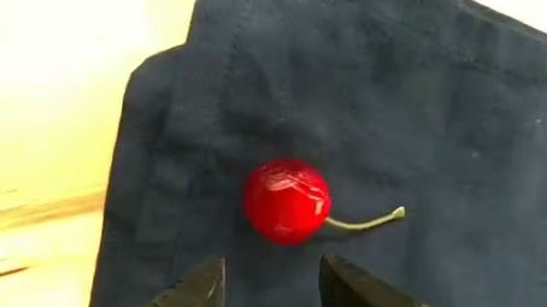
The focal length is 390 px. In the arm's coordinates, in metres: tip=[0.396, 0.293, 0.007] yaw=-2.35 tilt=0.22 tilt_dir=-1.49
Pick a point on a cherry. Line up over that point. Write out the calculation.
Cherry: at (286, 201)
Where the gripper would land: (274, 266)
Error right in the picture ≈ 0.000 m
Error up in the picture ≈ 0.021 m
Picture right, in the arm's axes = (cos(yaw), sin(yaw)) = (cos(-2.35), sin(-2.35)) = (-0.703, -0.711)
Picture up, in the arm's axes = (-sin(yaw), cos(yaw)) = (0.711, -0.703)
Move = error right × picture right + error up × picture up = 0.000 × (-0.703, -0.711) + 0.021 × (0.711, -0.703) = (0.015, -0.015) m
New position = tip + move = (0.396, 0.293) + (0.015, -0.015) = (0.411, 0.278) m
Length of the move = √(0.015² + (-0.015)²) = 0.021 m
Lined up before the move (within 0.02 m)? 0.021 ≥ 0.02, so no
